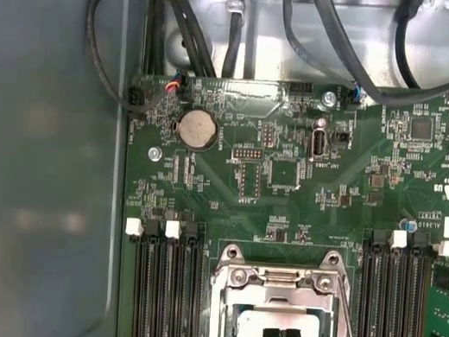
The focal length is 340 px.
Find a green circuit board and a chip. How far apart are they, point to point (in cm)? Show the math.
Green circuit board: at (431, 164), depth: about 18.7 cm
Chip: at (421, 125), depth: about 18.7 cm
Difference across the image: about 2.2 cm
Depth difference = 18.7 - 18.7 = 0.0 cm
Total distance = sqrt(difference across the image^2 + depth difference^2) = sqrt(2.2^2 + 0.0^2) = 2.2 cm
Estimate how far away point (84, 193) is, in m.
0.16
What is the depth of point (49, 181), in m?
0.13
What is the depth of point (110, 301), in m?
0.19
